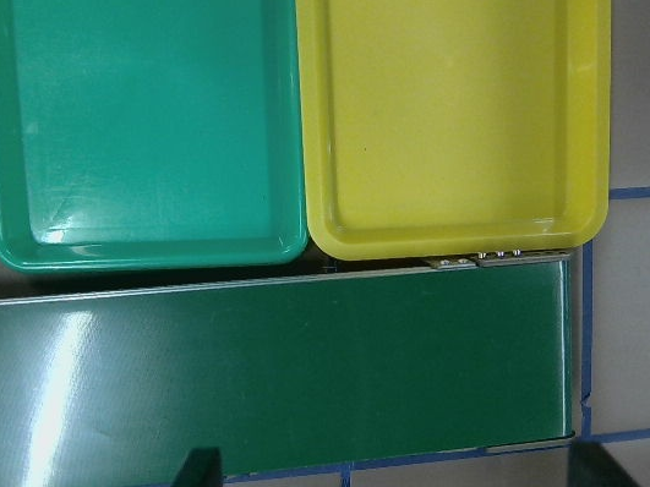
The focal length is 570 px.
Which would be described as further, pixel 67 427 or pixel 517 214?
pixel 517 214

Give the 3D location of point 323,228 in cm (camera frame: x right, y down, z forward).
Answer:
(-0.1, -1.3, 47.0)

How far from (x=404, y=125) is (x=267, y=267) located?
172 millimetres

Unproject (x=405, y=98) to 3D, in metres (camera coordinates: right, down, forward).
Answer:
(0.070, -0.125, 0.491)

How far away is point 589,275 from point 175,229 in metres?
0.377

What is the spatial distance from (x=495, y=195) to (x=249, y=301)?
23.9cm

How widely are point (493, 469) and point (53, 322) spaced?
1.340 ft

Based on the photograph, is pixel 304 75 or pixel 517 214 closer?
pixel 304 75

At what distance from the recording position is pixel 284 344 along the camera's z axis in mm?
437

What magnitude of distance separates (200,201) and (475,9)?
0.287m

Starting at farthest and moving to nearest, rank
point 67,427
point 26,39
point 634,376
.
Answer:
1. point 634,376
2. point 26,39
3. point 67,427

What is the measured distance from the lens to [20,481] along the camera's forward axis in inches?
17.15

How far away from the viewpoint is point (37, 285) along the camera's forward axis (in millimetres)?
488

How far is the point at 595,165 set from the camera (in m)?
0.482

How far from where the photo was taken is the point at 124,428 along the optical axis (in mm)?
437

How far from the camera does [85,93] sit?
0.472 meters

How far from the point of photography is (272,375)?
1.439 feet

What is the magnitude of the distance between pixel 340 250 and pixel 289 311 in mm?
72

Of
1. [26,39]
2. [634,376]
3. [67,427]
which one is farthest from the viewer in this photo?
[634,376]

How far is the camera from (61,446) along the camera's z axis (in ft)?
1.428

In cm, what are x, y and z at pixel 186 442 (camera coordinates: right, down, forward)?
(-10.6, 15.3, 44.0)

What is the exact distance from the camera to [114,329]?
0.428 metres
